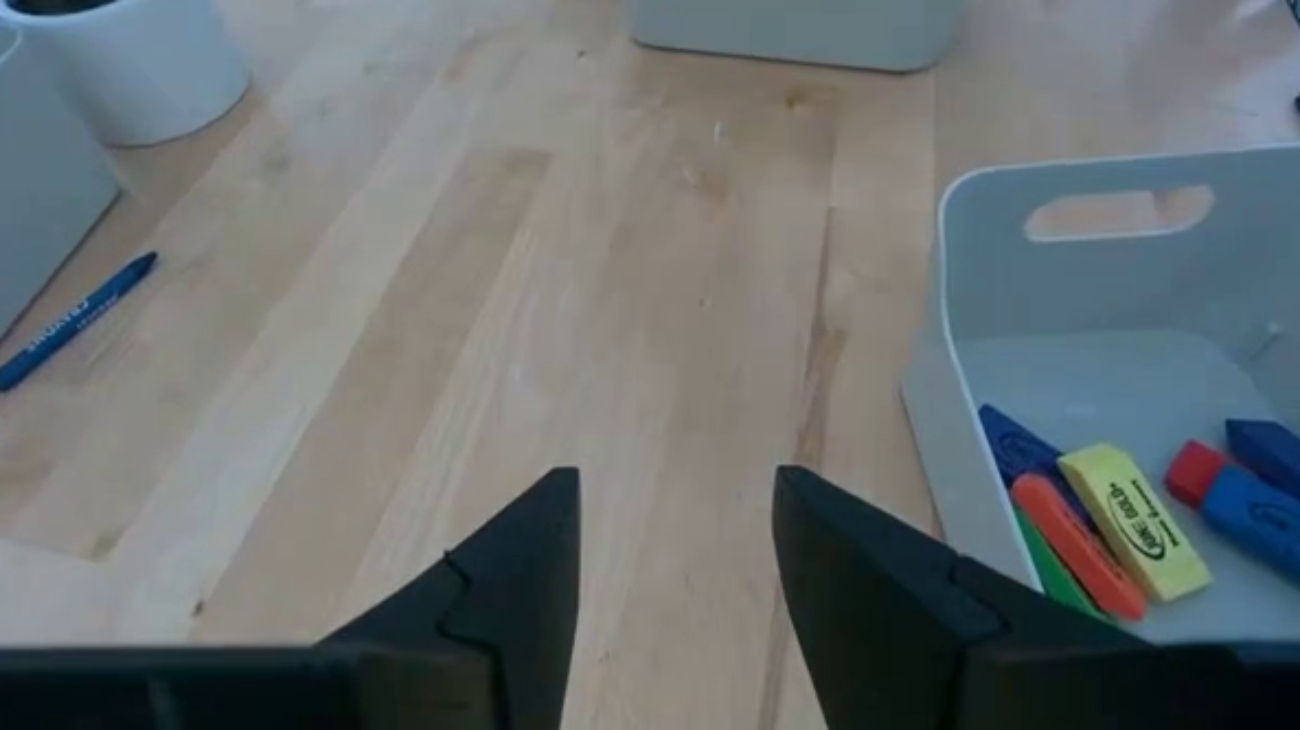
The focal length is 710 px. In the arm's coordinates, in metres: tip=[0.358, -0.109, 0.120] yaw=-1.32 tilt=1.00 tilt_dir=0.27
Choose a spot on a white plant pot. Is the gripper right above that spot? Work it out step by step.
White plant pot: at (150, 64)
Spot straight below the gripper: (663, 700)
Offset right in the image: about -0.256 m
Offset up in the image: about 0.302 m
Image right, in the arm's axes = (cos(yaw), sin(yaw)) = (cos(-1.32), sin(-1.32)) = (0.248, -0.969)
Image up, in the arm's axes = (-sin(yaw), cos(yaw)) = (0.969, 0.248)
Move = offset right * image right + offset up * image up = -0.256 * (0.248, -0.969) + 0.302 * (0.969, 0.248) = (0.229, 0.323) m
New position = tip + move = (0.358, -0.109) + (0.229, 0.323) = (0.587, 0.214) m
Distance to move = sqrt(0.229^2 + 0.323^2) = 0.396 m
Lined up (within 0.02 m)? 0.396 >= 0.02, so no
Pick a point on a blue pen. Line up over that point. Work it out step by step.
Blue pen: at (95, 305)
Spot straight below the gripper: (663, 700)
Offset right in the image: about -0.252 m
Offset up in the image: about 0.171 m
Image right, in the arm's axes = (cos(yaw), sin(yaw)) = (cos(-1.32), sin(-1.32)) = (0.248, -0.969)
Image up, in the arm's axes = (-sin(yaw), cos(yaw)) = (0.969, 0.248)
Move = offset right * image right + offset up * image up = -0.252 * (0.248, -0.969) + 0.171 * (0.969, 0.248) = (0.103, 0.287) m
New position = tip + move = (0.358, -0.109) + (0.103, 0.287) = (0.461, 0.178) m
Distance to move = sqrt(0.103^2 + 0.287^2) = 0.305 m
Lined up before moving (within 0.02 m)? 0.305 >= 0.02, so no
